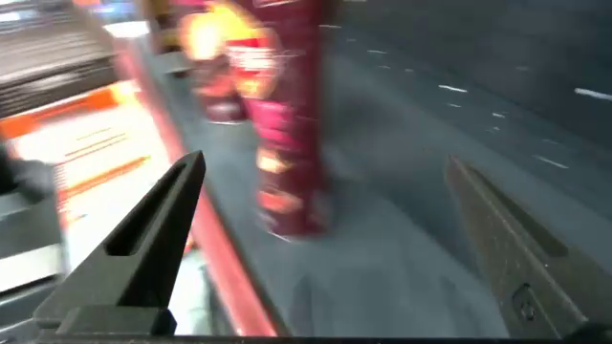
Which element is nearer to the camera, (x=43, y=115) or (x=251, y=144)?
(x=251, y=144)

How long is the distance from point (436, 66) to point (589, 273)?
37.6 cm

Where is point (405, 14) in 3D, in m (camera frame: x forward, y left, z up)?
(0.403, -0.131, 0.204)

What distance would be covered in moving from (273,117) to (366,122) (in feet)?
0.772

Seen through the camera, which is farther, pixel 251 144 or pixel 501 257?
pixel 251 144

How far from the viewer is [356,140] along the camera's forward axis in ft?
1.276

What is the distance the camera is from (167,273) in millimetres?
87

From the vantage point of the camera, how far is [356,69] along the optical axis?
50.7 centimetres

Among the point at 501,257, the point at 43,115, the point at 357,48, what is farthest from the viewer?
the point at 43,115

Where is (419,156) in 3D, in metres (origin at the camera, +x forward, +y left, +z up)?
(0.363, -0.133, 0.017)

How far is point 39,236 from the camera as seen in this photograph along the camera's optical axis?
40.6 centimetres

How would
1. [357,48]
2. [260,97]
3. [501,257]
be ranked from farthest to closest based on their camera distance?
[357,48]
[260,97]
[501,257]

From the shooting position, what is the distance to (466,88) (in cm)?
38.1

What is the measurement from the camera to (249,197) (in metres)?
0.314

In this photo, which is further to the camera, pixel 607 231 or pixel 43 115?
pixel 43 115

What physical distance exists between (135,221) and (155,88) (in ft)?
1.425

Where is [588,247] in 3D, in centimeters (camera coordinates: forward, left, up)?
(27.7, -25.5, -7.0)

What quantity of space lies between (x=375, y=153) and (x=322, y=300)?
0.193 metres

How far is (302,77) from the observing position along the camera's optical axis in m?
0.188

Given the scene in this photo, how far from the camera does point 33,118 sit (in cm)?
65.2

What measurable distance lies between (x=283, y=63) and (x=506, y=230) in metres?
0.143

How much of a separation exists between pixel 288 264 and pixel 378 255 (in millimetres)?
77

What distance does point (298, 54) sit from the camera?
179 millimetres
